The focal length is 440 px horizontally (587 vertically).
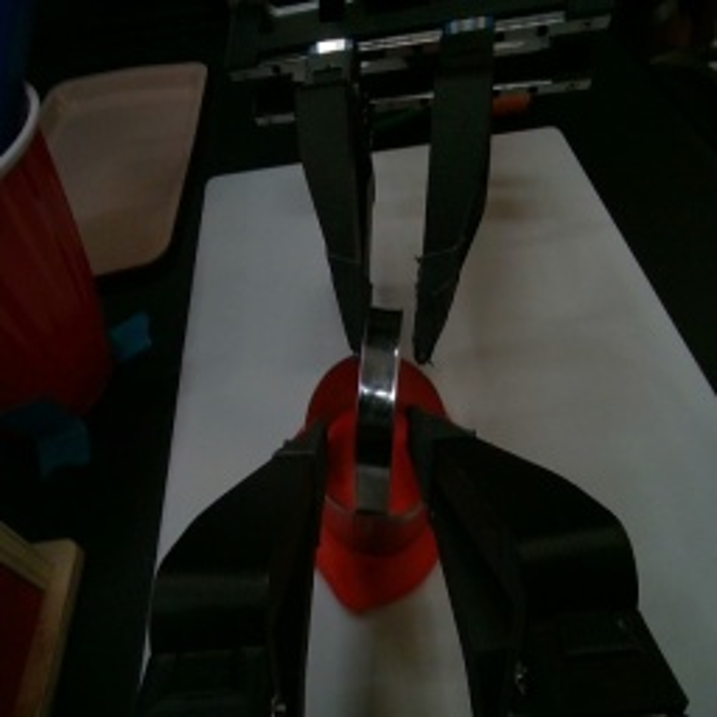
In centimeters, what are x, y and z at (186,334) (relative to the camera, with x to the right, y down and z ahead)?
(-10.9, -1.4, 27.1)

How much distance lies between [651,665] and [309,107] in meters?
0.167

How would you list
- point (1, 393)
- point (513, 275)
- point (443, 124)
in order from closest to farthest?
1. point (443, 124)
2. point (1, 393)
3. point (513, 275)

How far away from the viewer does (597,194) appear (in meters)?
0.319

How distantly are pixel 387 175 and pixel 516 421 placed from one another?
0.603ft

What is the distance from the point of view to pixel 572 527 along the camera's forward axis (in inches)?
2.98

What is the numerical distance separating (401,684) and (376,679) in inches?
0.40

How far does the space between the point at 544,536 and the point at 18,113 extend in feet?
0.725

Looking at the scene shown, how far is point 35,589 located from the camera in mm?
184

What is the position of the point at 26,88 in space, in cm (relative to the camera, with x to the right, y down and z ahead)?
(-13.7, -8.5, 17.7)

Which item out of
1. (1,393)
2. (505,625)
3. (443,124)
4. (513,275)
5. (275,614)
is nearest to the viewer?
(275,614)

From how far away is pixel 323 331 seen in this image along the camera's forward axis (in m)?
0.267

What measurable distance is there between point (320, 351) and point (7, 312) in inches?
5.86

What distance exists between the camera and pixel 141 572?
0.200m

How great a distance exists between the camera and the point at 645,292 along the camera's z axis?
269 millimetres

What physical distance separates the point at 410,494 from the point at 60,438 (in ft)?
0.642

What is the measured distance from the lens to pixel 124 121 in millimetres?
403

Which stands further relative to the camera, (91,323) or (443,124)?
(91,323)

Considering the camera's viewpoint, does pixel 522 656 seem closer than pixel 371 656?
Yes

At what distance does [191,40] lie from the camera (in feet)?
1.591

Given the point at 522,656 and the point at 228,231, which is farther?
the point at 228,231

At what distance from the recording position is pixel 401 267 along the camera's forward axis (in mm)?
291

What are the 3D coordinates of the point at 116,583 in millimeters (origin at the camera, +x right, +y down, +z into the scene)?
(-112, 75, 198)
